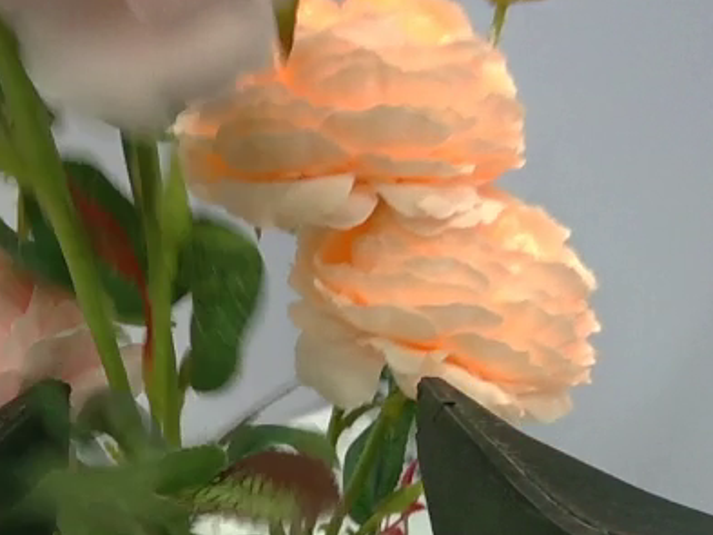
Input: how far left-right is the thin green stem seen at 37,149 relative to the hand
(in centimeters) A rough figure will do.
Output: The lateral offset of the thin green stem seen at 37,149 from the gripper fingertips is 3 centimeters left.
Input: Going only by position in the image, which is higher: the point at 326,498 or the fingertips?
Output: The fingertips are higher in the image.
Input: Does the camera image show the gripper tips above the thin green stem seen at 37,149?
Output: No.
